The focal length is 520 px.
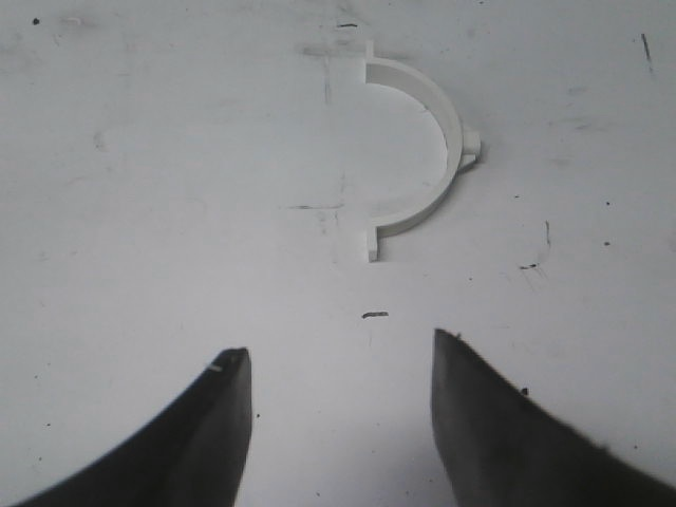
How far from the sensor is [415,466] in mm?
281

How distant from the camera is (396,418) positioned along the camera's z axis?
0.290m

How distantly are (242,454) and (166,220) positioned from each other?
25.5 centimetres

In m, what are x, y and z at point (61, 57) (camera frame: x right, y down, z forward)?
(-0.198, -0.133, 0.380)

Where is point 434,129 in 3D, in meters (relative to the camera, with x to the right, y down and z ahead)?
(0.067, -0.076, 0.352)

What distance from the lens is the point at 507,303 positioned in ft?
1.015

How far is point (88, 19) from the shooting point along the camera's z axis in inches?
15.44

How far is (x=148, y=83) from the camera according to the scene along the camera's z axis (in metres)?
0.371

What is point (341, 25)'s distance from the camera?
383 millimetres

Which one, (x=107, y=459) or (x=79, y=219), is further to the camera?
(x=79, y=219)

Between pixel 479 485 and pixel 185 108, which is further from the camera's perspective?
pixel 185 108

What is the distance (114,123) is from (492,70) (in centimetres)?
26.5

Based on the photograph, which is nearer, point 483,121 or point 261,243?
point 261,243

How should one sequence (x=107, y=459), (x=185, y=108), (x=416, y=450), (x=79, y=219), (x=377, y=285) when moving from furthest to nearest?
(x=185, y=108) → (x=79, y=219) → (x=377, y=285) → (x=416, y=450) → (x=107, y=459)

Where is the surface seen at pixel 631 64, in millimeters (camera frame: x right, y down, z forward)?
(205, -122, 363)

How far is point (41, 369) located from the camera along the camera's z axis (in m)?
0.306

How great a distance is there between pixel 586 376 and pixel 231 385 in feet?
0.853

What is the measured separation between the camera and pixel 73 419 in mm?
295

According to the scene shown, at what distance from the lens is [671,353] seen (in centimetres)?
29.7

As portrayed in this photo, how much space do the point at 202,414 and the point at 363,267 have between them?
23.9cm

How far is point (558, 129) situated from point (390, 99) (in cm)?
11.3

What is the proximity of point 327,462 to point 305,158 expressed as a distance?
18.7 centimetres

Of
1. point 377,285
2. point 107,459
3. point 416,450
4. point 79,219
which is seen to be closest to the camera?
point 107,459
